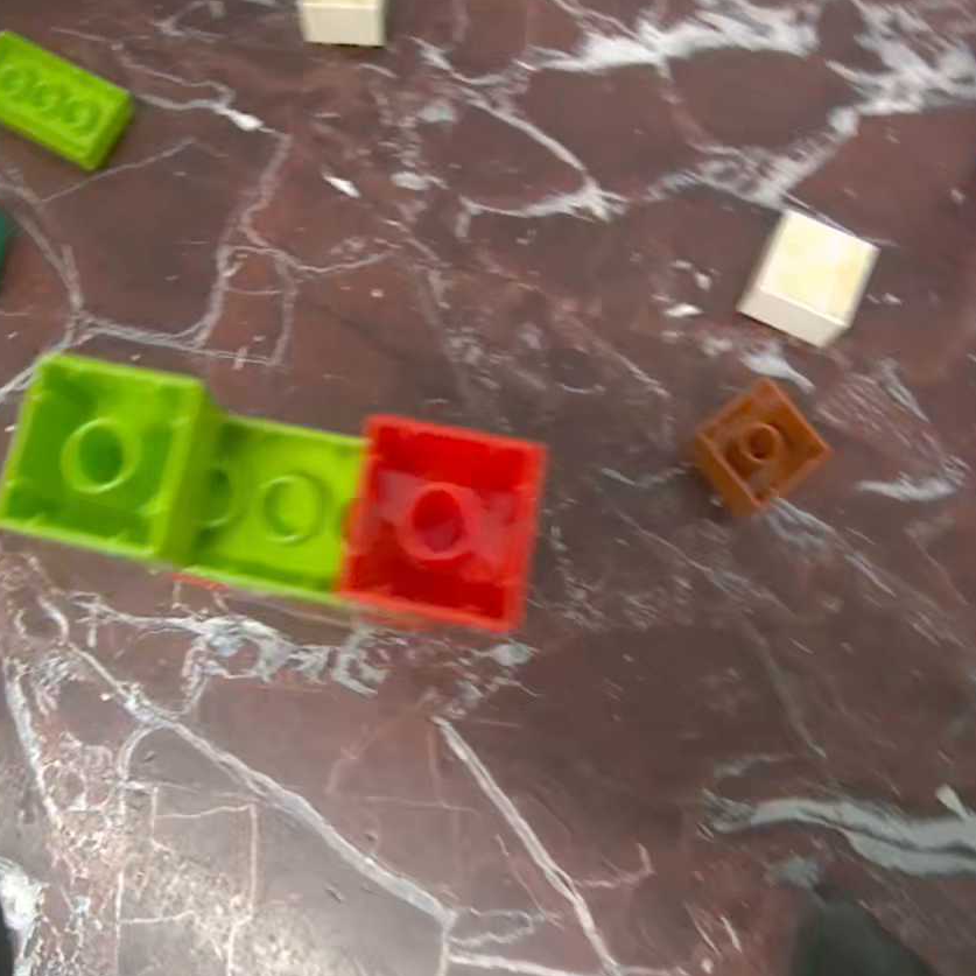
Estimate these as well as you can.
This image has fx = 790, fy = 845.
- the brown block est. width: 3.8 centimetres
- the brown block distance from lens: 27.2 centimetres
